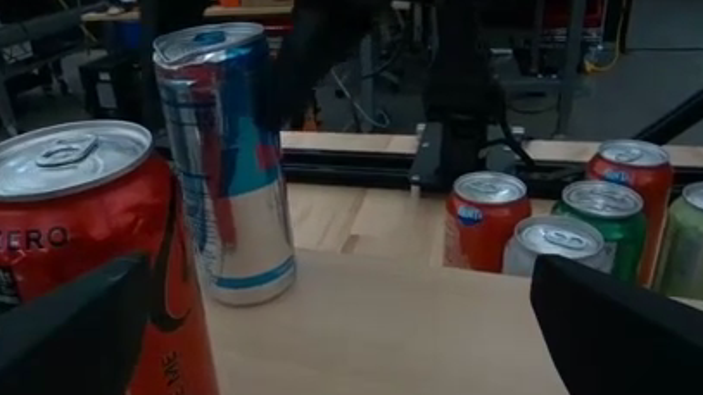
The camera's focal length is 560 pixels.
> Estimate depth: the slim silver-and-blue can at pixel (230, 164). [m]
0.245 metres
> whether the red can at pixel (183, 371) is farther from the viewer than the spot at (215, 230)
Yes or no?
no
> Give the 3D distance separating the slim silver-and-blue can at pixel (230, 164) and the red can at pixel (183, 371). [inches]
3.8 inches
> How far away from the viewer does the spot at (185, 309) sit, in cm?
17.6 centimetres
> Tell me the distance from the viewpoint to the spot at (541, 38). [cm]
348.3 centimetres
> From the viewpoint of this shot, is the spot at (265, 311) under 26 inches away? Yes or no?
yes
